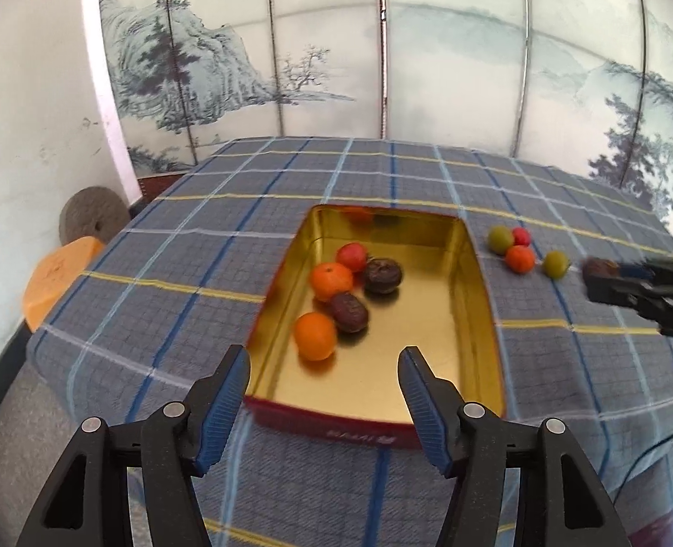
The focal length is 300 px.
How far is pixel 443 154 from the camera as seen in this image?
2.033 ft

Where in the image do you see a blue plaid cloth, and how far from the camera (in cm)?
(176,254), 35.4 cm

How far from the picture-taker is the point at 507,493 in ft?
0.46

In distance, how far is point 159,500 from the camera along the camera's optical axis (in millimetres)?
39

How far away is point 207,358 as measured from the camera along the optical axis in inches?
9.40

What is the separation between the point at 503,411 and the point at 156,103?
169.1cm

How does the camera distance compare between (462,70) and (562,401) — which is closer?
(562,401)

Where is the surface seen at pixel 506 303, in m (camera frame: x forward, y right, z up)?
(0.279, 0.180, -0.031)

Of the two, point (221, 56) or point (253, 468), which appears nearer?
point (253, 468)

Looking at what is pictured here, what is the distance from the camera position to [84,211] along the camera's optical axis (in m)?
1.10

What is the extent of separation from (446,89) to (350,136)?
402 mm

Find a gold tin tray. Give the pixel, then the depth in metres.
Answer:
(467, 293), 0.273 metres

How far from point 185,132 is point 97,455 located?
1.57 m

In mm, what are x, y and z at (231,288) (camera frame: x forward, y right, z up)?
(306, -112, -16)

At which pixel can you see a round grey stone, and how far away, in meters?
[88,220], 1.131 meters

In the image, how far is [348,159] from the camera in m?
0.58

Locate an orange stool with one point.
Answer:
(53, 277)

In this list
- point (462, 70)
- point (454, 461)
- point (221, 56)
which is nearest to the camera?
point (454, 461)

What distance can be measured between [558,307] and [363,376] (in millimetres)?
239

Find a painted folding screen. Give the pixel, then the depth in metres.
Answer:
(321,65), 0.913 metres

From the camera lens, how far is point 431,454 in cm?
7.0

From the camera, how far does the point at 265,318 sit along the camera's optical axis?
0.22 m
